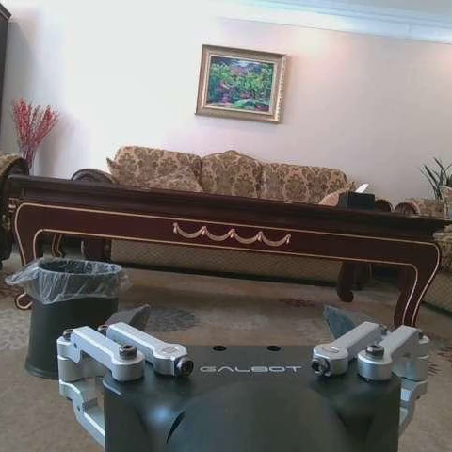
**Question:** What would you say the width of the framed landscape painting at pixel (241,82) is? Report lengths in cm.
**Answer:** 77 cm.

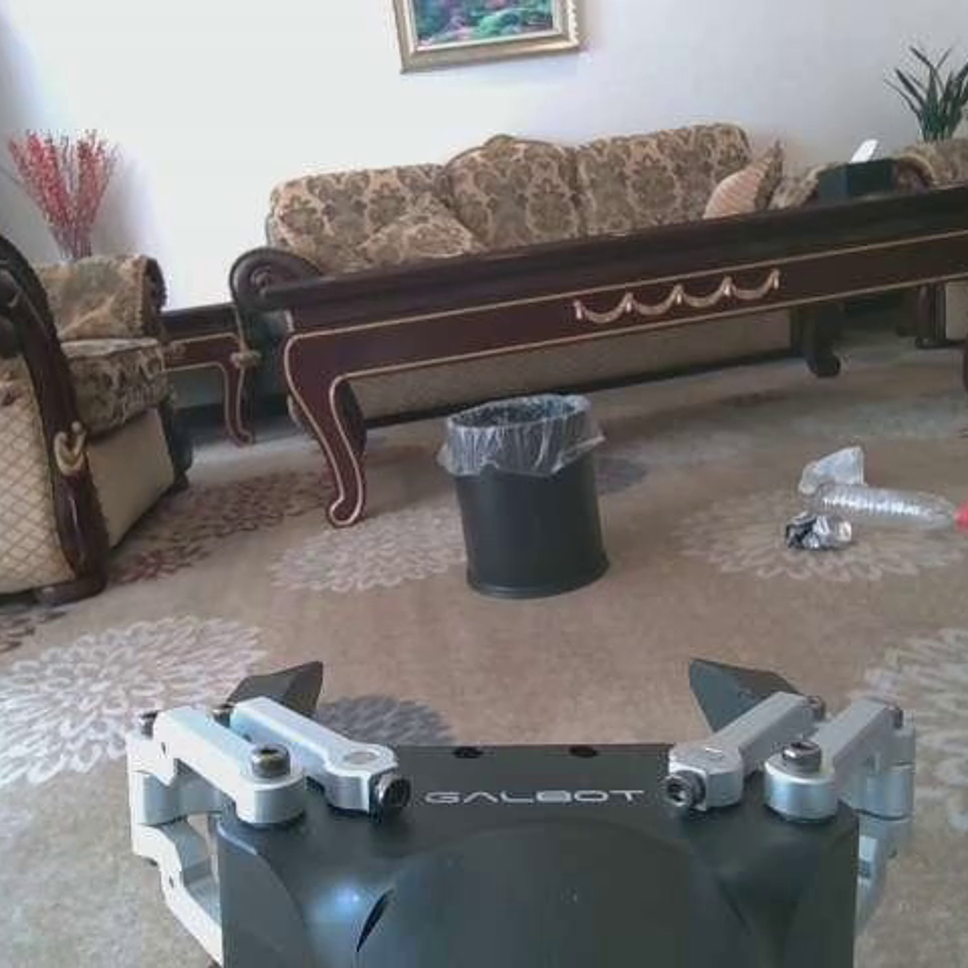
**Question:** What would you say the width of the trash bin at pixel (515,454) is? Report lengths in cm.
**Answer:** 20 cm.

